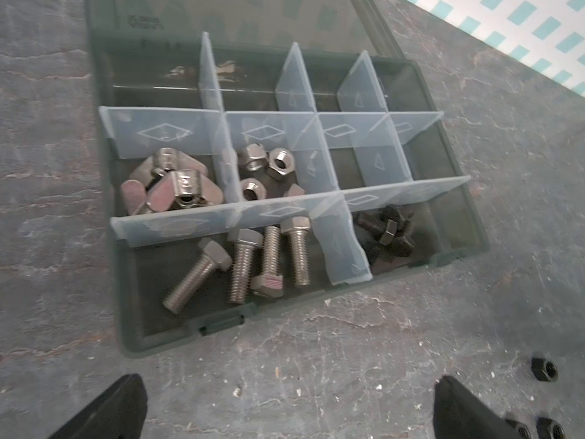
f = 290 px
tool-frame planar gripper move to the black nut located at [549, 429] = Right 25.1 centimetres / down 19.7 centimetres.
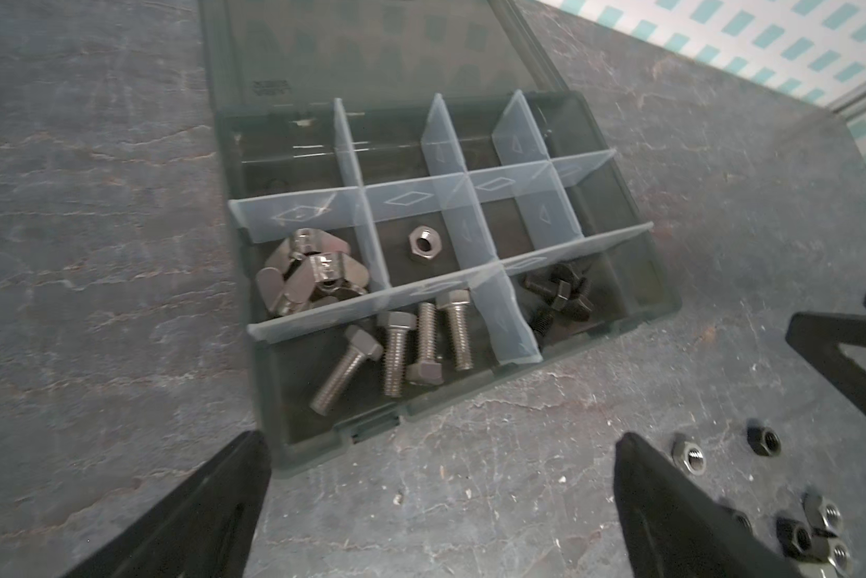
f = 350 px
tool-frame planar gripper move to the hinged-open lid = Left 5.6 centimetres / up 11.8 centimetres.
